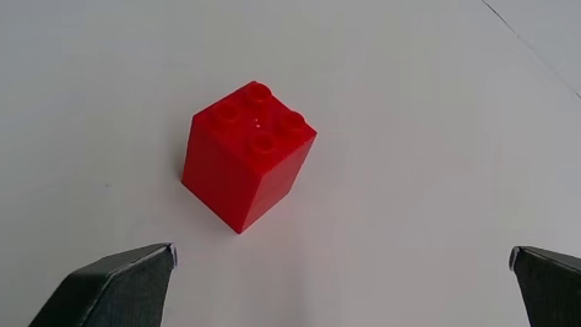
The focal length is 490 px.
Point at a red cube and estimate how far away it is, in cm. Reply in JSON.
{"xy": [249, 143], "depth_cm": 15.0}
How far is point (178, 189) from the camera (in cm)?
17.7
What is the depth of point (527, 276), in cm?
9.4
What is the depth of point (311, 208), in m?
0.193
